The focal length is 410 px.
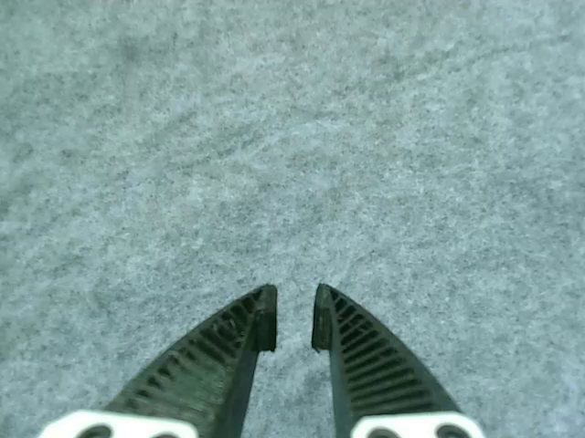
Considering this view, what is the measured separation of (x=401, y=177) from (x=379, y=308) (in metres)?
0.052

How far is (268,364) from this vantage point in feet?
0.491

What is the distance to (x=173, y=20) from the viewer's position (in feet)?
0.600

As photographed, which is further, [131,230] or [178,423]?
[131,230]

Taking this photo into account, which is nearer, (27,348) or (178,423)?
(178,423)

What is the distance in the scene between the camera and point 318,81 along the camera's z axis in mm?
173

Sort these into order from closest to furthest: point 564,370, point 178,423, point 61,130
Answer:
1. point 178,423
2. point 564,370
3. point 61,130

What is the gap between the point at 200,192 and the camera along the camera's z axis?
0.541 feet

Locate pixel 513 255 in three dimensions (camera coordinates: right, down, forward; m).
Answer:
(0.078, 0.013, 0.155)

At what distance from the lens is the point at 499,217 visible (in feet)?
0.517

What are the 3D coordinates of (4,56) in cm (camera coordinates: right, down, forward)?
(-13.3, -7.3, 18.3)

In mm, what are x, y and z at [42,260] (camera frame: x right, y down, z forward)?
(-101, 16, 161)

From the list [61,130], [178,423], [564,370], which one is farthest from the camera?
[61,130]

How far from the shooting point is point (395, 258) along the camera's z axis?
0.156 metres

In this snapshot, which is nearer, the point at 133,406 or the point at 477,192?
the point at 133,406

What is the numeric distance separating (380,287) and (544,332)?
0.060 m

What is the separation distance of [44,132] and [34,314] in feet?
0.245

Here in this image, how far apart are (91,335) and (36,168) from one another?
0.073 meters

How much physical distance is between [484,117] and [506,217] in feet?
0.137

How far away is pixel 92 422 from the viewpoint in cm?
6.9

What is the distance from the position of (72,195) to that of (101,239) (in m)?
0.023

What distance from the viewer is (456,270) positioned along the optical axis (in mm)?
154

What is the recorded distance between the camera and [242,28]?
181 millimetres
